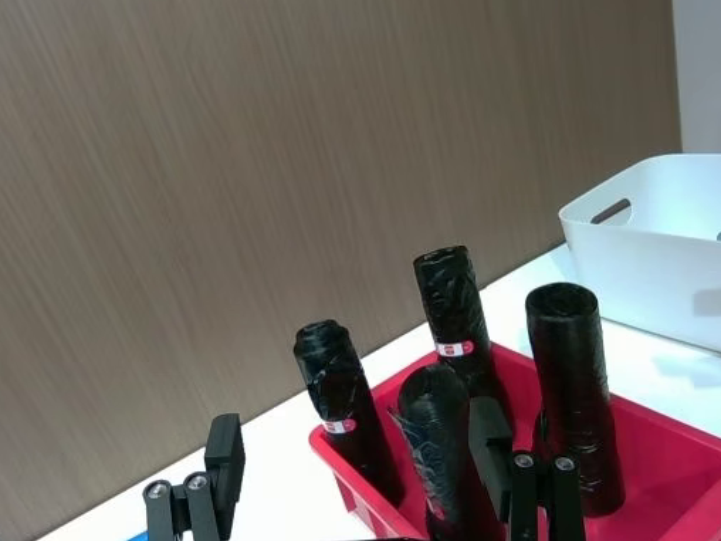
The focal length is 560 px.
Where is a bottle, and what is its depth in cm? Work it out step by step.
Pixel: (325, 354)
Edges: (323, 425), (374, 407)
Apparent size = √((374 − 323)² + (425 − 407)²) = 54 px
True size ≈ 3.9 cm
Depth = focal length × true size ÷ apparent size = 560 × 3.9 ÷ 54 = 40.4 cm
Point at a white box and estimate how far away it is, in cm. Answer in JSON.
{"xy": [657, 269], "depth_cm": 48.7}
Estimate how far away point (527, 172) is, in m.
0.717
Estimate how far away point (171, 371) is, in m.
0.555
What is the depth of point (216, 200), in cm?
54.4
